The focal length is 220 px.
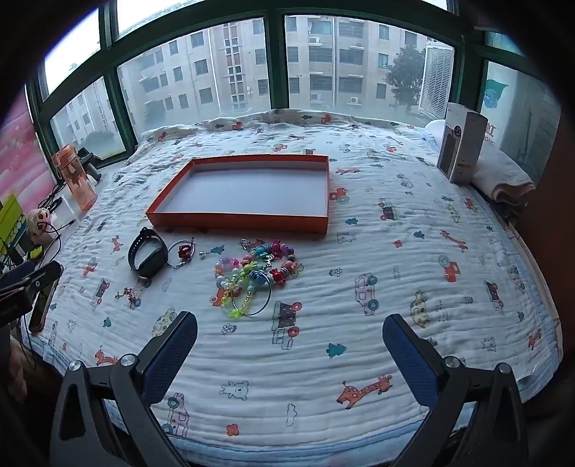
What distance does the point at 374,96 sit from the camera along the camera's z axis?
0.55 metres

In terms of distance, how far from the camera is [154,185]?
44.4 centimetres

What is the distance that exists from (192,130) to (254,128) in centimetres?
21.7

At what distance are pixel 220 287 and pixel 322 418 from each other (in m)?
0.18

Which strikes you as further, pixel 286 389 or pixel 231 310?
pixel 231 310

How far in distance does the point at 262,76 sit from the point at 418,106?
0.53 meters

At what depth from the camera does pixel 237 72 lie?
0.51m

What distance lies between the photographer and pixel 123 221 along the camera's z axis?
1.195 ft

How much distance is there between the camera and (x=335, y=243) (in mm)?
290

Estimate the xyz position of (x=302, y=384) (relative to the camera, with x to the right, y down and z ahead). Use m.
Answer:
(0.013, 0.124, 0.174)

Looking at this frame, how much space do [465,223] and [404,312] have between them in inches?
9.41

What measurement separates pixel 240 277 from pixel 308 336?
10.1 cm

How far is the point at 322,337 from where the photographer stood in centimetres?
20.5

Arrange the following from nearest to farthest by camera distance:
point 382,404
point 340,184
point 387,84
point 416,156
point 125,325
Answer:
point 382,404, point 125,325, point 340,184, point 416,156, point 387,84

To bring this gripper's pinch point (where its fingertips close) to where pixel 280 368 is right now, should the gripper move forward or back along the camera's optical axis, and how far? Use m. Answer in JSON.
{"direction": "forward", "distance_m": 0.057}

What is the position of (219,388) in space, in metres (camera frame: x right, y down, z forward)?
(-0.065, 0.132, 0.170)

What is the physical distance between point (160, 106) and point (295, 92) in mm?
487

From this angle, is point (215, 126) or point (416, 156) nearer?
point (416, 156)

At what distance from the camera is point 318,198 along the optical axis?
35.6 centimetres

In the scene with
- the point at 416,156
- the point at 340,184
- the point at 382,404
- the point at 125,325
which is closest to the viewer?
the point at 382,404

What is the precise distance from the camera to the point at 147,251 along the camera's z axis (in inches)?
11.84

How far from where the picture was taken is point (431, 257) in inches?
10.32

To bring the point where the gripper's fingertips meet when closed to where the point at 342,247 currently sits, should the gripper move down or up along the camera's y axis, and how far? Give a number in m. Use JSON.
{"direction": "up", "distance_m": 0.038}

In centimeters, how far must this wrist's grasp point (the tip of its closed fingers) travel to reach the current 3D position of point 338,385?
10.8

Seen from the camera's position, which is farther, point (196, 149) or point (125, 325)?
point (196, 149)

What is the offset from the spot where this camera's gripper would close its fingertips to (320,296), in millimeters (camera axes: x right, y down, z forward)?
(34, 16, 109)

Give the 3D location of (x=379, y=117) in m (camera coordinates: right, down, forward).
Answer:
(0.305, -0.442, 0.605)
